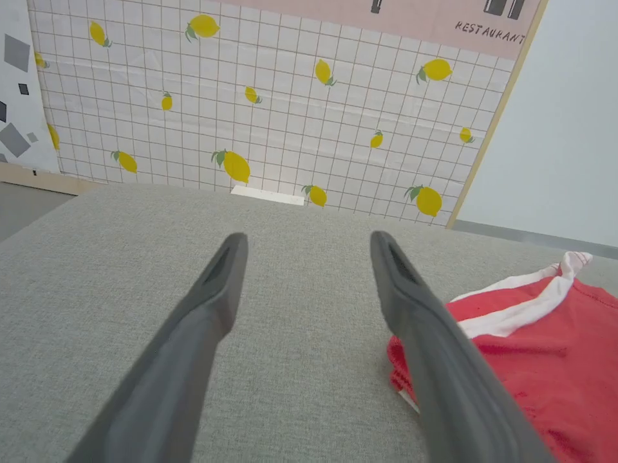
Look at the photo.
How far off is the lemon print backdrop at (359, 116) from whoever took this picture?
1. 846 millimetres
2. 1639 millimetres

1

